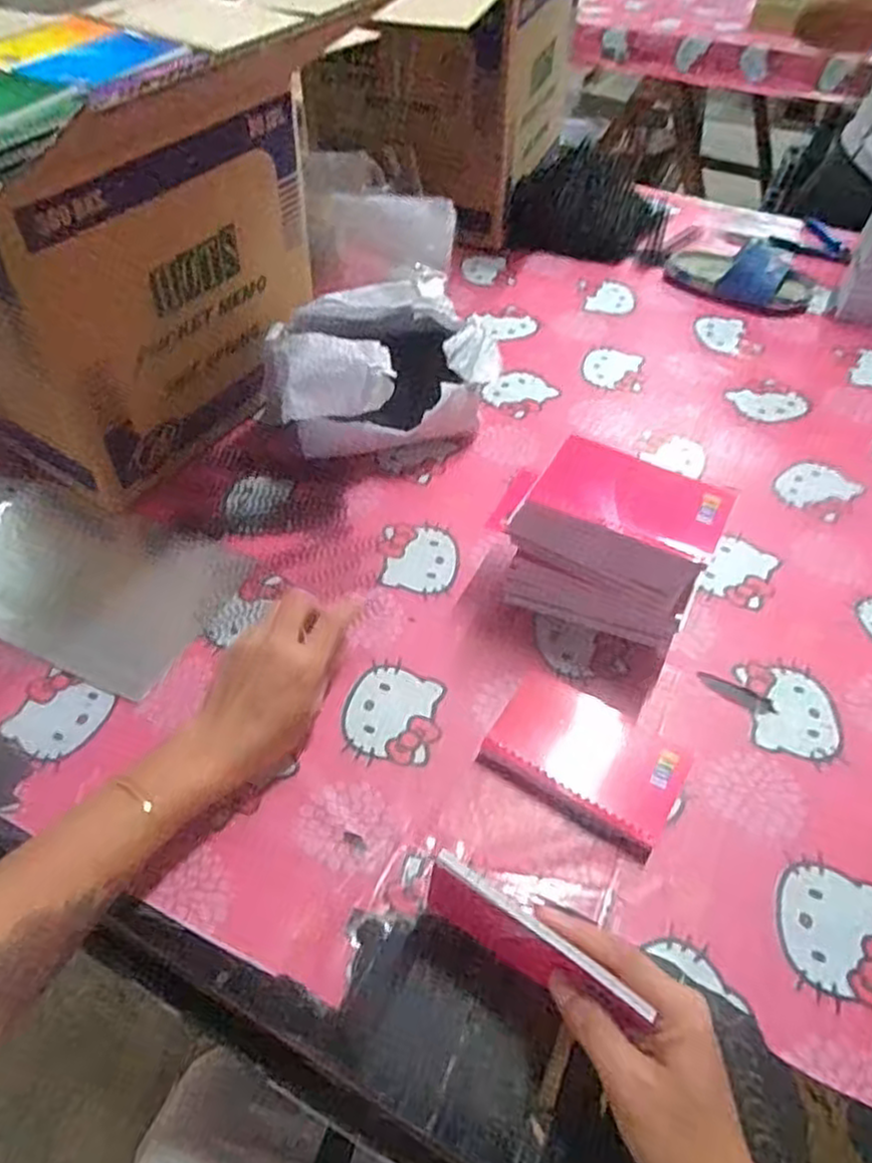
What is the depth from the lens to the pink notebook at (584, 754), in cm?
52.6
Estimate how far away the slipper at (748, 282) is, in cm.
92.4
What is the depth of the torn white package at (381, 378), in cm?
72.0
